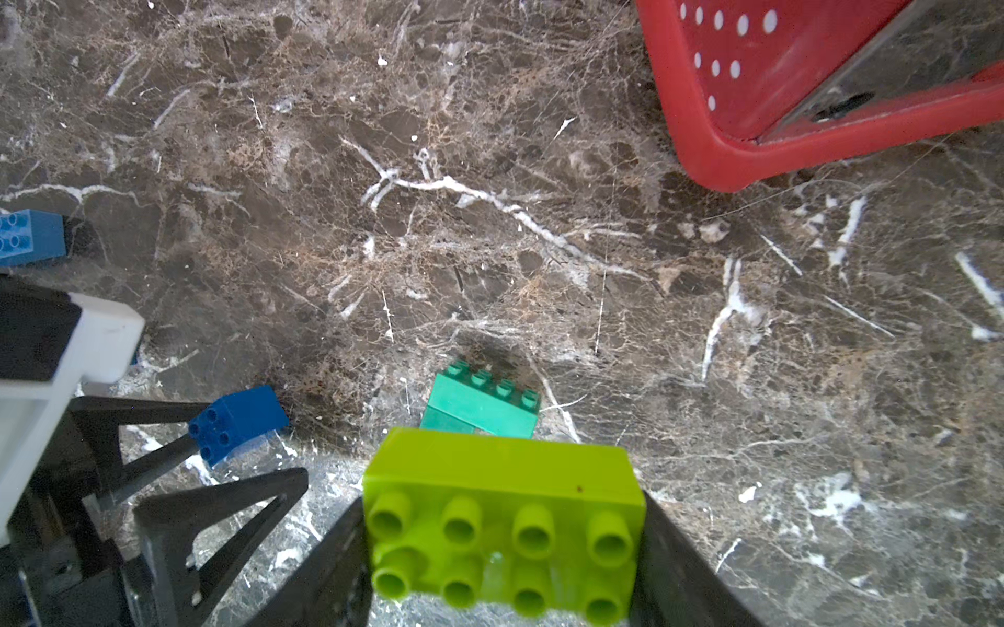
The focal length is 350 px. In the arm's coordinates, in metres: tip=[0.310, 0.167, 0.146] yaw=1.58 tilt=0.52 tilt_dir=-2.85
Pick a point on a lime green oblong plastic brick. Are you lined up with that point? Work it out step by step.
Lime green oblong plastic brick: at (521, 517)
Going straight down, the gripper lands at: (502, 512)
Offset right in the image ≈ 0.007 m
Offset up in the image ≈ 0.009 m
Image right, in the arm's axes = (cos(yaw), sin(yaw)) = (cos(1.58), sin(1.58)) = (-0.009, 1.000)
Image up, in the arm's axes = (-sin(yaw), cos(yaw)) = (-1.000, -0.009)
Move = offset right × image right + offset up × image up = 0.007 × (-0.009, 1.000) + 0.009 × (-1.000, -0.009) = (-0.009, 0.007) m
Goal = tip + move = (0.310, 0.167) + (-0.009, 0.007) = (0.301, 0.174) m
Distance to move = √((-0.009)² + 0.007²) = 0.011 m
Lined up (within 0.02 m)? 0.011 < 0.02, so yes
